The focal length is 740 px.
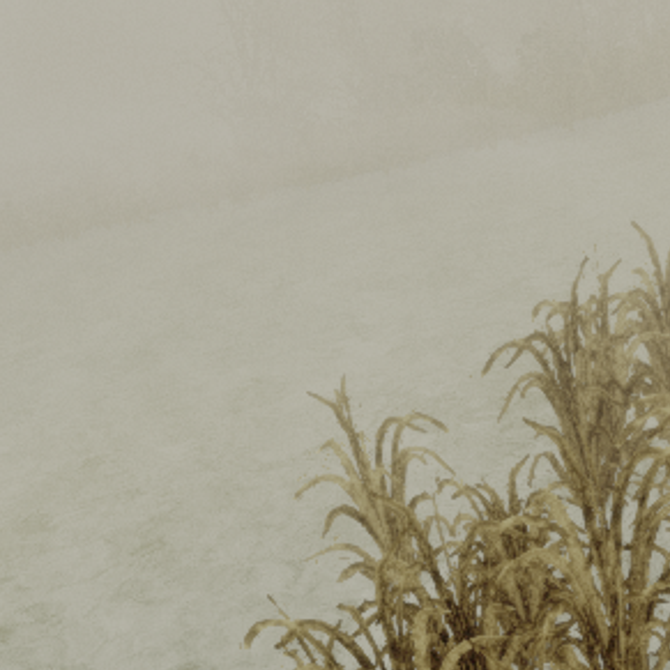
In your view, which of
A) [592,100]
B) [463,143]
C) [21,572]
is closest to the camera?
[21,572]

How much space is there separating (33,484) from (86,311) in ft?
29.6

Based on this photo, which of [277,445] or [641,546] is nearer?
[641,546]

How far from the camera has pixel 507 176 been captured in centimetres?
1867

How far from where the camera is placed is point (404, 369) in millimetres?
9222

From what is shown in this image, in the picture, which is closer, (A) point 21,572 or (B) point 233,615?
(B) point 233,615

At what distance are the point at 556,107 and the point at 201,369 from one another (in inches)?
609

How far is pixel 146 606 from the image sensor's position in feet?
19.7

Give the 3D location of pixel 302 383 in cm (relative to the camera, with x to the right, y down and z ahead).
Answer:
(-42, 67, 975)

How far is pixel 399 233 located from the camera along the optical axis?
16.1 m

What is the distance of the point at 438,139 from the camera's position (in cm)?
2485

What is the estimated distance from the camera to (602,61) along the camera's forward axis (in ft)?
72.1

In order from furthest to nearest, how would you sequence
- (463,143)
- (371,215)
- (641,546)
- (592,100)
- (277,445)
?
1. (463,143)
2. (592,100)
3. (371,215)
4. (277,445)
5. (641,546)

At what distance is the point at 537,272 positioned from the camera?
1129cm

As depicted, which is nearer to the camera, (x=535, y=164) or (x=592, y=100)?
(x=535, y=164)

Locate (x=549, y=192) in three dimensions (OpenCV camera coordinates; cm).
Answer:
(456, -296, 1595)

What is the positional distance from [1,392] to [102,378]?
2283mm

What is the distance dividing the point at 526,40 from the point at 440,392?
2110 cm

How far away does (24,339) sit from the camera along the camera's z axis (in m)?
16.7

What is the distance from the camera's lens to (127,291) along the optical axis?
18.5 metres

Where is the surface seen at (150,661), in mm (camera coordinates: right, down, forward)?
(-1376, 2453, 5308)

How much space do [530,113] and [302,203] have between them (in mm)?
7337
